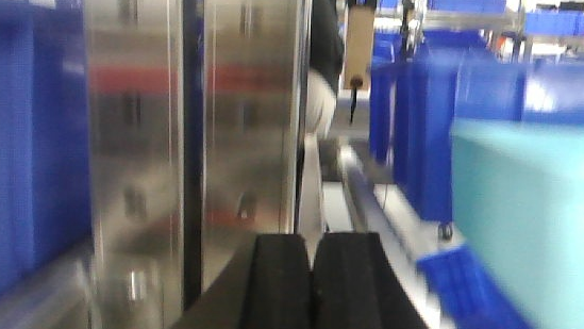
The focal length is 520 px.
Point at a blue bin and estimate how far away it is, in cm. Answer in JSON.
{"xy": [31, 151], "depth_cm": 29.1}
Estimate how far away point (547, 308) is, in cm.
30.4
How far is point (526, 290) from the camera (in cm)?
32.3
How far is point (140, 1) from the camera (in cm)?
25.4
